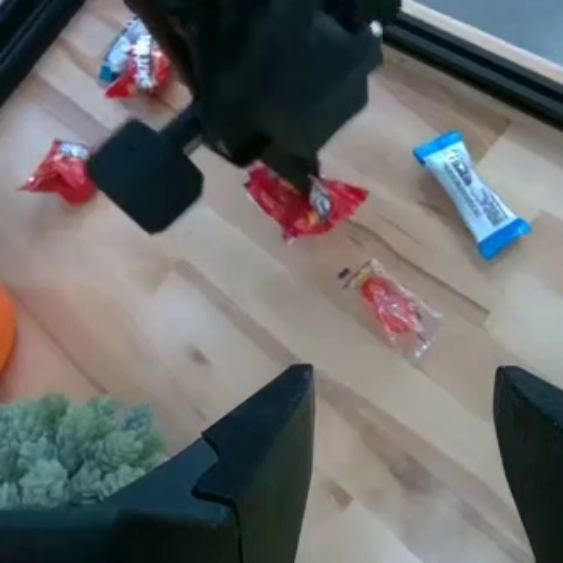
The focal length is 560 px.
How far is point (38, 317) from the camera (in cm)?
46.4
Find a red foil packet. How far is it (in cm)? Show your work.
Position in the image: (143, 77)
Endpoints: (126, 64), (163, 86)
Span in the image = √((163 - 126)² + (86 - 64)²) = 43 px
Actual span ≈ 3.4 cm
Depth = focal length × actual span / span in the image = 560 × 3.4 / 43 = 44.3 cm
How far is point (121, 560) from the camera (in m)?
0.034
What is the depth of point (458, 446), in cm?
33.5
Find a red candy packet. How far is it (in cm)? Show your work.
Position in the image: (60, 177)
Endpoints: (57, 193), (73, 142)
Span in the image = √((73 - 57)² + (193 - 142)²) = 53 px
Actual span ≈ 4.6 cm
Depth = focal length × actual span / span in the image = 560 × 4.6 / 53 = 48.6 cm
